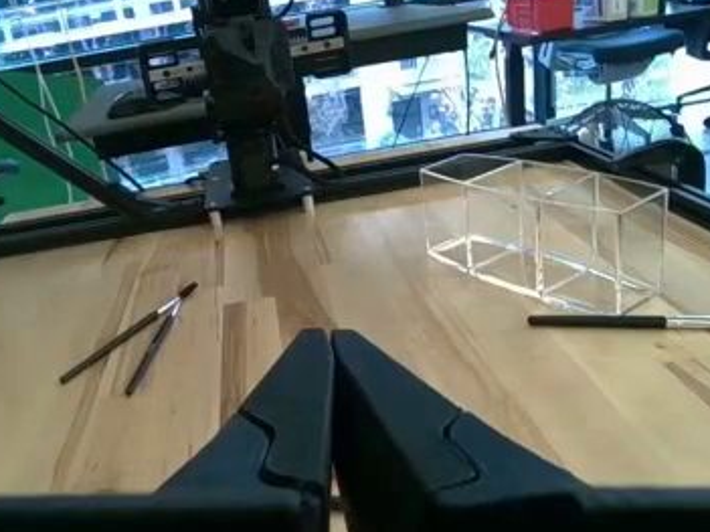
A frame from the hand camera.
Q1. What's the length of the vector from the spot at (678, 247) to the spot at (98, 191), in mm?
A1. About 572 mm, straight-line.

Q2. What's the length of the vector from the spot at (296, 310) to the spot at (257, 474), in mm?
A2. About 465 mm, straight-line.

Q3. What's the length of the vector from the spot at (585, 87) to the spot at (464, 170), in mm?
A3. About 3212 mm, straight-line.

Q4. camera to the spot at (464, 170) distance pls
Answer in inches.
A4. The depth is 30.6 in.

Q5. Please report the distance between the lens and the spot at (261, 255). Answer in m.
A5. I'd estimate 0.634 m.

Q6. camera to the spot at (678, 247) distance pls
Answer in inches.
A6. 21.9 in.

